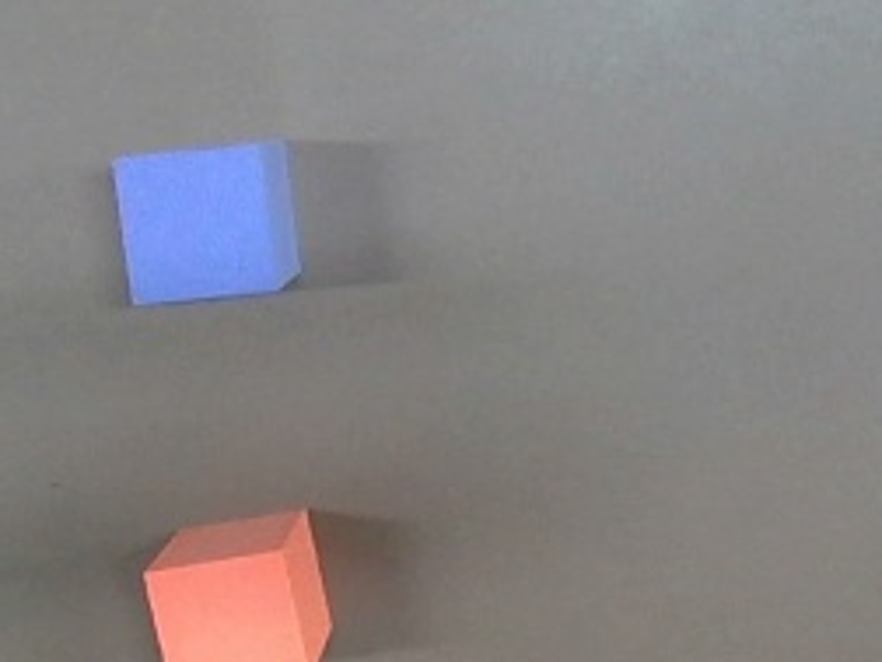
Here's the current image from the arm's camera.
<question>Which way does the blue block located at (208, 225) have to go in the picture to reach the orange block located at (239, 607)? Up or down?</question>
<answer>Down</answer>
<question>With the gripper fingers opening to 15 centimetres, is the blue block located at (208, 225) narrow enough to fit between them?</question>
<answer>Yes</answer>
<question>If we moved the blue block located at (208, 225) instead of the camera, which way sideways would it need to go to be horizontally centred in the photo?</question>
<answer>Right</answer>
